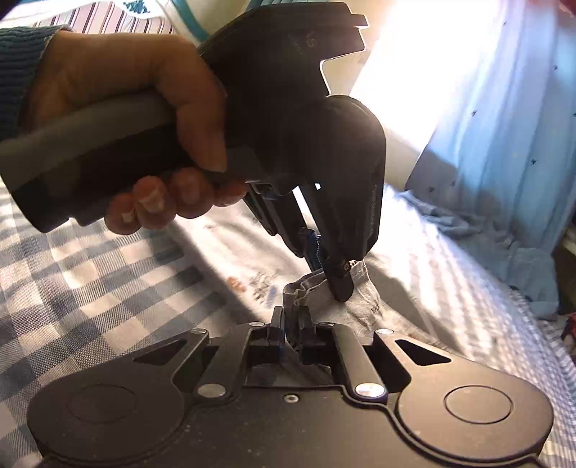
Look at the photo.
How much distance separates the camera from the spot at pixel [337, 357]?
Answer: 7.5 centimeters
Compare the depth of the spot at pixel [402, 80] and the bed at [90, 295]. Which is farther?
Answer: The spot at pixel [402, 80]
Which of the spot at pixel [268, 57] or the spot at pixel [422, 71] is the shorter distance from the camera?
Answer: The spot at pixel [268, 57]
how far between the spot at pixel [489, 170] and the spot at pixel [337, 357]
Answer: 153.0 centimeters
